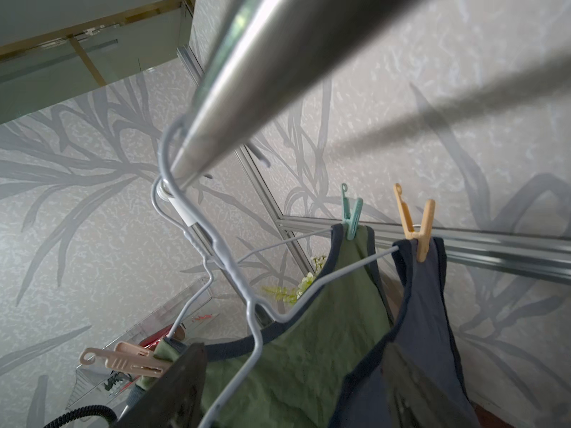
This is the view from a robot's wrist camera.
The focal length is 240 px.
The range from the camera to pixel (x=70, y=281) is 60.9 cm.
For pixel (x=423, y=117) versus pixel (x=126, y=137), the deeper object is pixel (x=126, y=137).
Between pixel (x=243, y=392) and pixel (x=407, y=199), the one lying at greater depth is pixel (x=407, y=199).
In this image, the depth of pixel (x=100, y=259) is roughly 63.3 cm.
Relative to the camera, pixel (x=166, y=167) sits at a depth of 10.8 cm.
